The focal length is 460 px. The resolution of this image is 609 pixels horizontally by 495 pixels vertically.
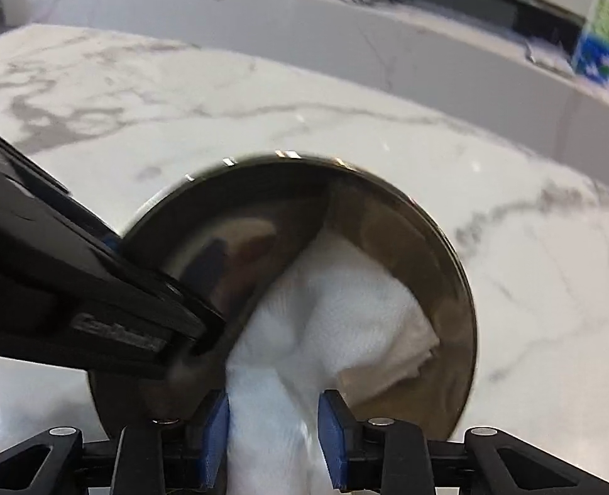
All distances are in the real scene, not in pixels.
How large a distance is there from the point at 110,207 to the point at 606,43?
1.55m

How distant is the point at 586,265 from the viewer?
1.084ft

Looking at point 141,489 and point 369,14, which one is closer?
point 141,489

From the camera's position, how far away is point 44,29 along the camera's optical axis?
0.63 metres

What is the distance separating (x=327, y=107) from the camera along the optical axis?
458 millimetres

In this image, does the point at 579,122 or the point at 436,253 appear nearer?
the point at 436,253

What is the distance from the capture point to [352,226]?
150mm

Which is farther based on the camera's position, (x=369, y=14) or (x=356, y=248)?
(x=369, y=14)

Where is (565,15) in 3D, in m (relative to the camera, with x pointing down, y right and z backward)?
(-0.794, 0.884, -1.270)

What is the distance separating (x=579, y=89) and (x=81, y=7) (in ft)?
6.50

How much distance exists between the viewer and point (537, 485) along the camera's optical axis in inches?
2.76

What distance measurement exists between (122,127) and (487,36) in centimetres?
135.6

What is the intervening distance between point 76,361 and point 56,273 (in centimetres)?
2.5

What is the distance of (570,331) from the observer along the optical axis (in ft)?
0.90

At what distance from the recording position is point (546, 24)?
133.8cm

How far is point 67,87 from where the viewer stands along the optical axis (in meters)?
0.45

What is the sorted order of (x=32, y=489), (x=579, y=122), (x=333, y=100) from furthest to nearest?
(x=579, y=122) > (x=333, y=100) > (x=32, y=489)

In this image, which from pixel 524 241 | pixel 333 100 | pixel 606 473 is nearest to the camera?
pixel 606 473

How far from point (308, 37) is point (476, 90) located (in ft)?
1.82

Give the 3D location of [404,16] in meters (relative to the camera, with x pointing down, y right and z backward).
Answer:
(-0.716, 0.315, -1.316)

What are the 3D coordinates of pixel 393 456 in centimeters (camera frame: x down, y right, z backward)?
(3.8, 1.7, -8.0)

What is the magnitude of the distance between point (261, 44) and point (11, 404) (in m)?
1.54

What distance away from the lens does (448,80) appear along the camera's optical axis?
1318 mm
